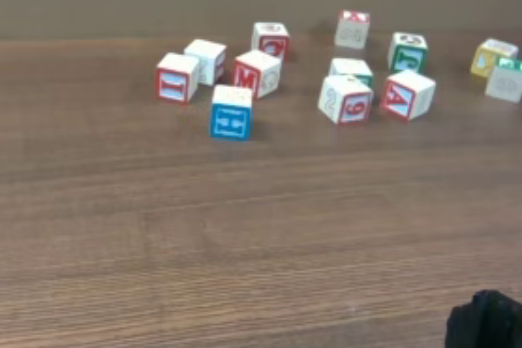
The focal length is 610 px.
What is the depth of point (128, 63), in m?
0.575
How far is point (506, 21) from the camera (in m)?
0.718
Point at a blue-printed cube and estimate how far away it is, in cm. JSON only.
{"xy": [231, 115], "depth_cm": 46.1}
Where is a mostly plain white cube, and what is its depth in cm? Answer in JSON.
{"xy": [410, 94], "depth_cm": 50.6}
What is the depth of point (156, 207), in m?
0.394
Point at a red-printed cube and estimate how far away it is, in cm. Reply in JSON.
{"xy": [342, 102], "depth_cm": 49.6}
